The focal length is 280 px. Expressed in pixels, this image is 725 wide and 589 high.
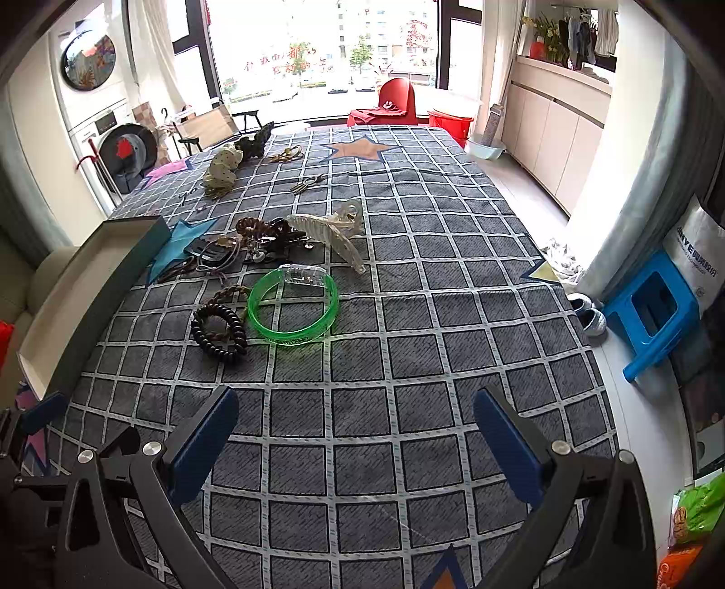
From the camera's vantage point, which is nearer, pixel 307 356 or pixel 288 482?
pixel 288 482

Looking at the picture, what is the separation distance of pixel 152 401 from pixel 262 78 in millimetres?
2361

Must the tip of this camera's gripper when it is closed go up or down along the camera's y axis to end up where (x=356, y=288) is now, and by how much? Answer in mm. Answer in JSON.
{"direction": "up", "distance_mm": 54}

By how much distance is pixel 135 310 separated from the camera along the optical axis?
24.3 cm

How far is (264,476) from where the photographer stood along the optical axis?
0.15 metres

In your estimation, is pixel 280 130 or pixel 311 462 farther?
pixel 280 130

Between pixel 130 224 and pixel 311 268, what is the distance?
0.34 meters

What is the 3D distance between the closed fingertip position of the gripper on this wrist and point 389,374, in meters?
0.07

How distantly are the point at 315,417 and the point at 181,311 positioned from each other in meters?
0.17

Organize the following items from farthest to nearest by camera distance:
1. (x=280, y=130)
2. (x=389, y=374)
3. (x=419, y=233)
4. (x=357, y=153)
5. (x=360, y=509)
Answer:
(x=280, y=130) > (x=357, y=153) > (x=419, y=233) > (x=389, y=374) > (x=360, y=509)

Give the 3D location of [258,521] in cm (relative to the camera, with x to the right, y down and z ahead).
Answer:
(-6.1, 13.4, 13.1)

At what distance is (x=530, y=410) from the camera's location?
0.532ft

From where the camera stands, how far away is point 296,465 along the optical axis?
15.6 cm

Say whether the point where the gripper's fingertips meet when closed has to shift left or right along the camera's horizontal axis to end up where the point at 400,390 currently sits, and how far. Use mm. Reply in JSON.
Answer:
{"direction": "right", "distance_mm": 30}

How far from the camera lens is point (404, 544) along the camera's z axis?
0.12m

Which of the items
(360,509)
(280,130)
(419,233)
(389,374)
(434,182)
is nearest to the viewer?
(360,509)

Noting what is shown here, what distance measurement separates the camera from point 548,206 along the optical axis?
128.1 cm

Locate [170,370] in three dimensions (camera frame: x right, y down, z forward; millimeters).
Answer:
(-159, 52, 198)

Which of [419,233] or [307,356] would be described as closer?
[307,356]

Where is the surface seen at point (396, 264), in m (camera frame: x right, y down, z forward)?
(0.039, -0.042, 0.257)

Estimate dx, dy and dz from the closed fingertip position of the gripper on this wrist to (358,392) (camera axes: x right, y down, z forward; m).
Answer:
(0.001, 0.020, 0.056)

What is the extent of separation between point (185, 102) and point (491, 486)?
248.3 cm

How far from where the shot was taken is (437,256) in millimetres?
261

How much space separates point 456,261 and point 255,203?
0.27 m

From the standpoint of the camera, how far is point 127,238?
322 mm

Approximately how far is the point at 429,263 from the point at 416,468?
181 mm

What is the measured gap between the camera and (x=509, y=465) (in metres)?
0.07
